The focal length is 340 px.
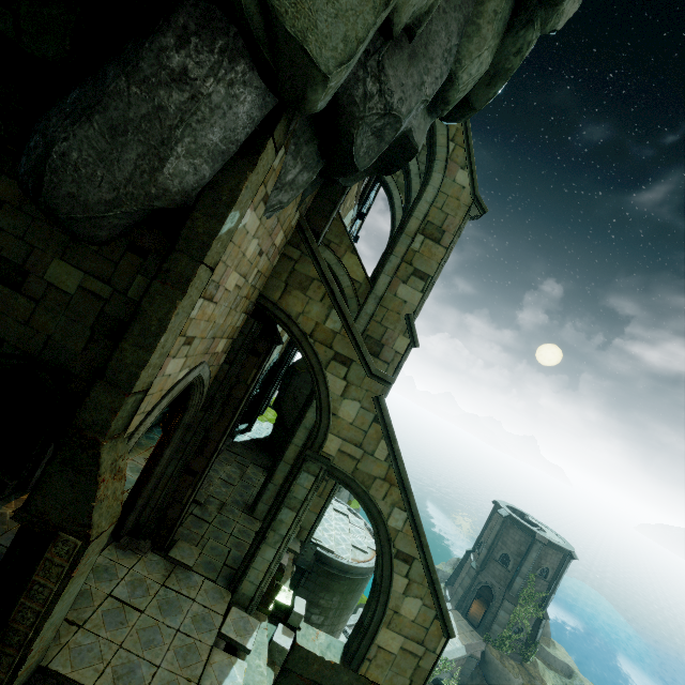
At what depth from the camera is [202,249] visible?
5.64 meters

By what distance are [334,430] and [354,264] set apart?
7.19m

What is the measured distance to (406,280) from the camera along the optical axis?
1412 cm

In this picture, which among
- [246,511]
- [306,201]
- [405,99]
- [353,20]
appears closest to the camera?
[353,20]

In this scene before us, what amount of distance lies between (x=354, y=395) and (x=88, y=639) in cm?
761

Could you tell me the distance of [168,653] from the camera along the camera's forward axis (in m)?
7.39

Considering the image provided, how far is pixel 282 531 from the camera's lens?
9602 millimetres

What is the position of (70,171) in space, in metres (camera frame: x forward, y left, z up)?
(4.82, 3.83, 2.40)

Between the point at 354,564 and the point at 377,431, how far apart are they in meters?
8.23

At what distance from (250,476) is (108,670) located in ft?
33.4

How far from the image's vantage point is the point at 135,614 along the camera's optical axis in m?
7.82

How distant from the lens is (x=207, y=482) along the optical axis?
1424 cm

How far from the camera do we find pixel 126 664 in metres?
6.82

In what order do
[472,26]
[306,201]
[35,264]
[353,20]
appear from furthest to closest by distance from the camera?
[306,201], [472,26], [35,264], [353,20]

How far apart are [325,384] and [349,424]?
1320 millimetres

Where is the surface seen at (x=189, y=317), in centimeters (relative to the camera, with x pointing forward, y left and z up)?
(611, 272, 45)

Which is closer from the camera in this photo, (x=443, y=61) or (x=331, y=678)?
(x=443, y=61)

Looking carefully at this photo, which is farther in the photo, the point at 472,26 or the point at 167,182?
the point at 472,26

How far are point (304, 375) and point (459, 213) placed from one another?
12.2 m

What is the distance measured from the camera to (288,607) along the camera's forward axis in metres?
10.5

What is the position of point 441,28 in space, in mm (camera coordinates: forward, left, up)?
(6703, -1938, 6148)

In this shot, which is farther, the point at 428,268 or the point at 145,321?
the point at 428,268

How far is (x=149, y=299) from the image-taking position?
5.59m
